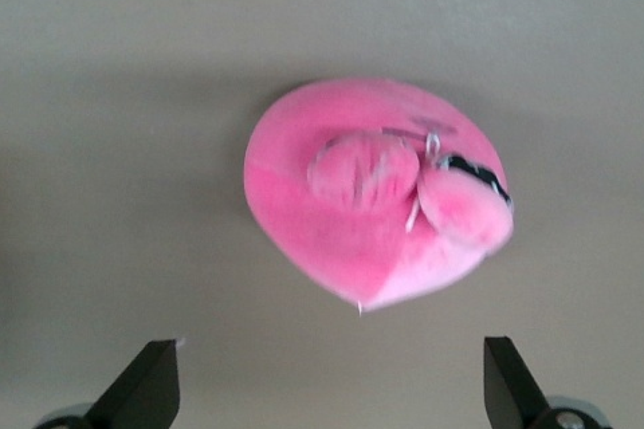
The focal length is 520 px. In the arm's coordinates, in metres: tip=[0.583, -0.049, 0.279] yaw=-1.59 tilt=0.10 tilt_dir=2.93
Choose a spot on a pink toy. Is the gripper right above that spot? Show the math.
Pink toy: at (376, 184)
Spot straight below the gripper: (348, 215)
Gap right in the picture ≈ 0.016 m
Gap up in the picture ≈ 0.024 m
Picture right, in the arm's axes = (cos(yaw), sin(yaw)) = (cos(-1.59), sin(-1.59)) = (-0.019, -1.000)
Picture up, in the arm's axes = (-sin(yaw), cos(yaw)) = (1.000, -0.019)
Move = gap right · picture right + gap up · picture up = 0.016 · (-0.019, -1.000) + 0.024 · (1.000, -0.019) = (0.024, -0.016) m
Goal = tip + move = (0.583, -0.049) + (0.024, -0.016) = (0.607, -0.065) m
Length of the move = √(0.024² + (-0.016)²) = 0.029 m
Lined up (within 0.02 m)? 0.029 ≥ 0.02, so no
